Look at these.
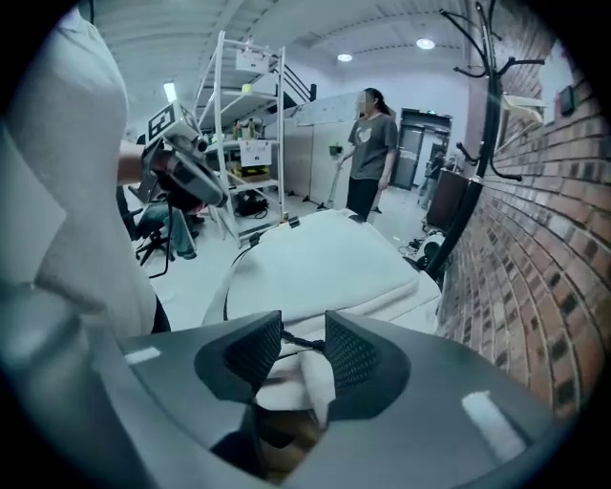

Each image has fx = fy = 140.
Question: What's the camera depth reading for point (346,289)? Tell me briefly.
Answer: Close to 0.16 meters.

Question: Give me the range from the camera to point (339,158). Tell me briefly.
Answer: Roughly 1.87 meters.

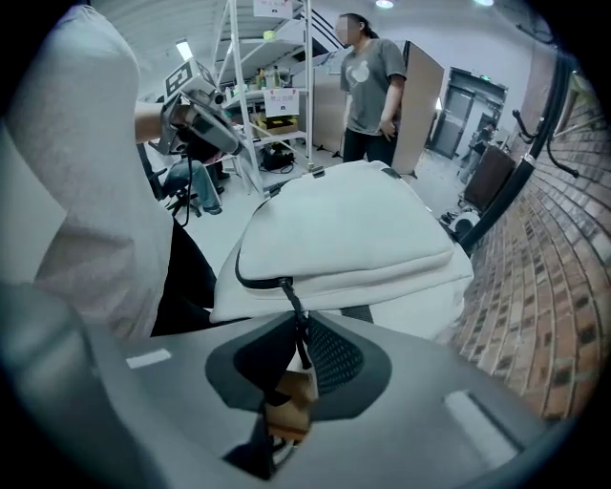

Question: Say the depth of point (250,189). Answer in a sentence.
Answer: I'd estimate 1.62 meters.

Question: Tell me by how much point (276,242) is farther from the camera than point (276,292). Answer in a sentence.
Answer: Depth difference is 0.04 meters.

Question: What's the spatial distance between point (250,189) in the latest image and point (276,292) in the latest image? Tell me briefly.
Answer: roughly 1.75 meters

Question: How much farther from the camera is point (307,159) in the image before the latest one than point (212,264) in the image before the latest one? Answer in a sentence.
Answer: Depth difference is 1.13 meters.

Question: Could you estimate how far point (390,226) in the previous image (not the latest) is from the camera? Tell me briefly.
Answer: 2.06 meters.

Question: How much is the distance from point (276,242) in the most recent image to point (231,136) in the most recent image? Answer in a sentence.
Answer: The distance is about 0.17 meters.

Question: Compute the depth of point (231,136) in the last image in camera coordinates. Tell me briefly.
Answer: Maybe 0.17 meters.

